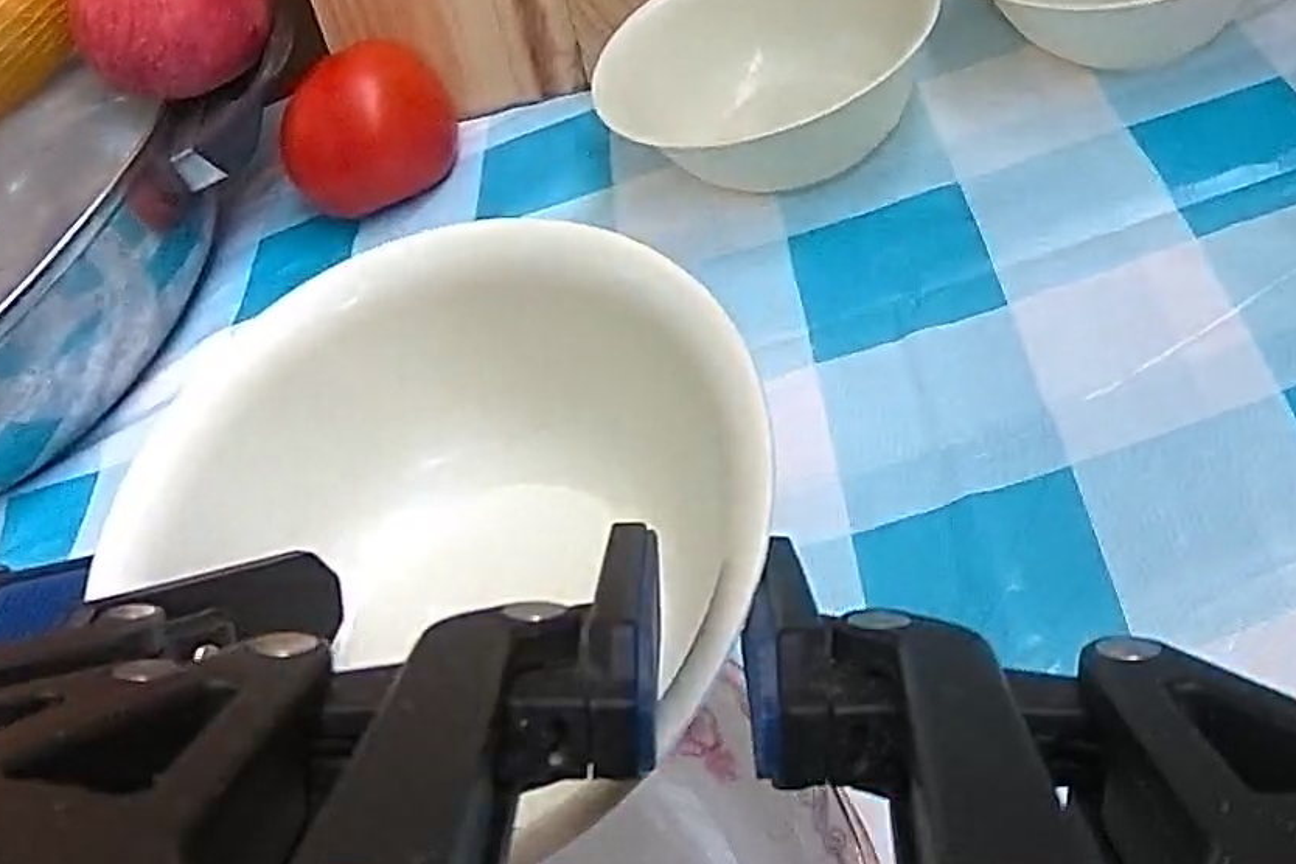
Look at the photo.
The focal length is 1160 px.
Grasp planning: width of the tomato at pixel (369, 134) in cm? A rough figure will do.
Probably around 7 cm.

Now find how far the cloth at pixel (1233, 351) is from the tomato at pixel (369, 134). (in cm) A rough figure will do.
Just about 31 cm.

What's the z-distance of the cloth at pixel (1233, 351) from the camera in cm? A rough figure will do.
Around 27 cm.

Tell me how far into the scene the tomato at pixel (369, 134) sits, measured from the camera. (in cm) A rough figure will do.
43 cm, roughly.

